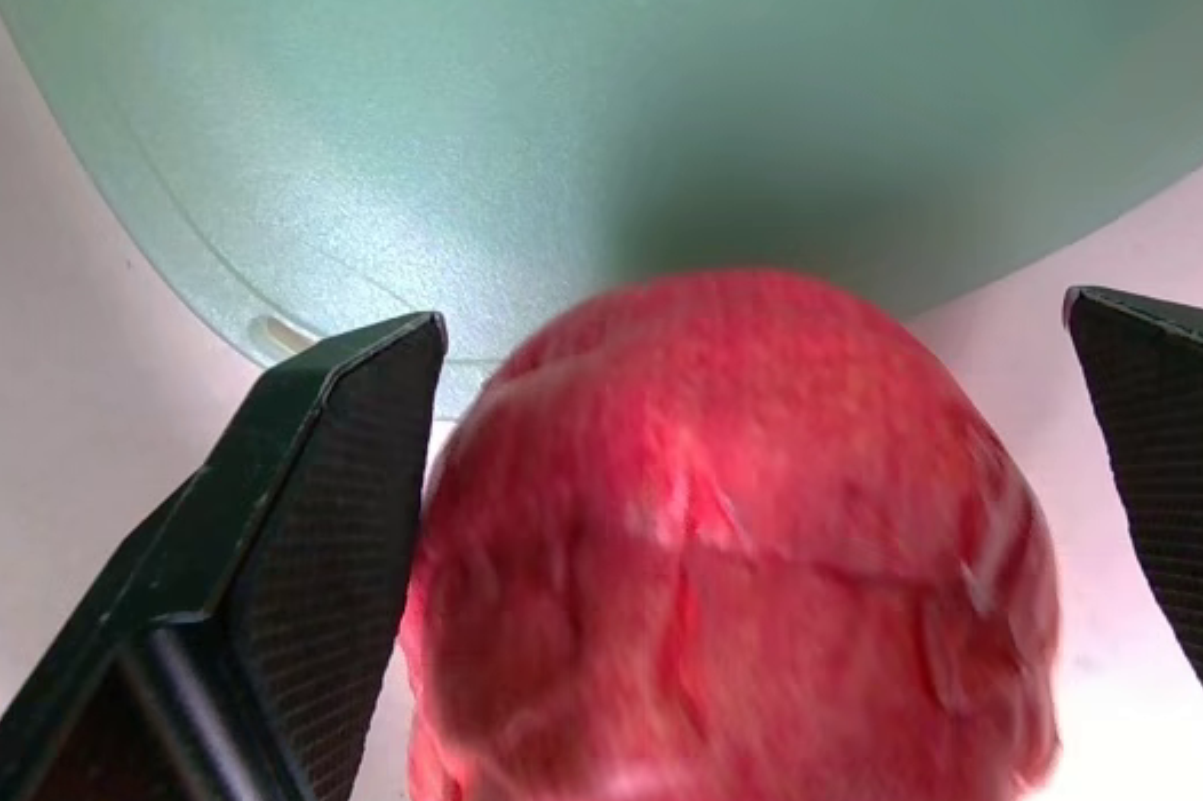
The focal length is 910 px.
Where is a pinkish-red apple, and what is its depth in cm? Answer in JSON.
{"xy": [726, 554], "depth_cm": 7.4}
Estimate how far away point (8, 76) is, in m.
0.13
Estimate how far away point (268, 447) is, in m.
0.07
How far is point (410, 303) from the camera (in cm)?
13.3
